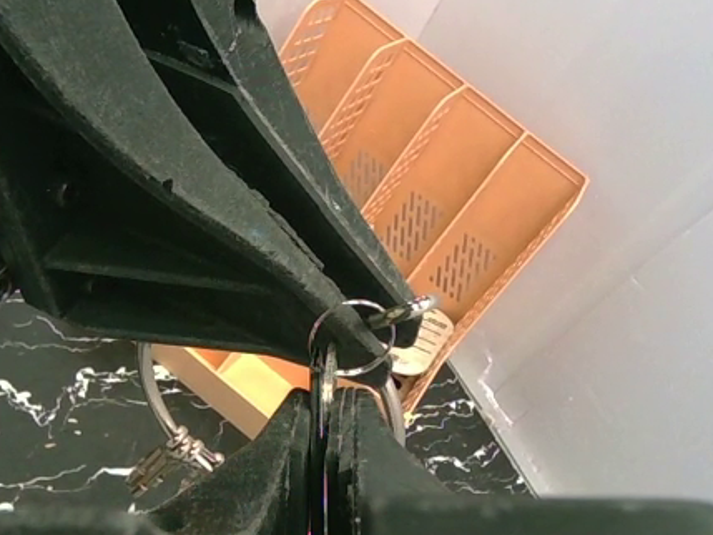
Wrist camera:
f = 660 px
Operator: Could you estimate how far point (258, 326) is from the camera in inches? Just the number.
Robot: 6.1
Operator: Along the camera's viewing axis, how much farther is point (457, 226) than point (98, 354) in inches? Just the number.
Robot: 7.0
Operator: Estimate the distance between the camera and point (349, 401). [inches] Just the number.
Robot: 5.3
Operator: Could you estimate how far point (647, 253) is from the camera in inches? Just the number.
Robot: 26.1
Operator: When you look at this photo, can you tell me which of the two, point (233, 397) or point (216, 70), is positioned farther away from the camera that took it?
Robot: point (233, 397)
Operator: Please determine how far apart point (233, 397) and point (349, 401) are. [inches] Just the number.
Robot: 18.6
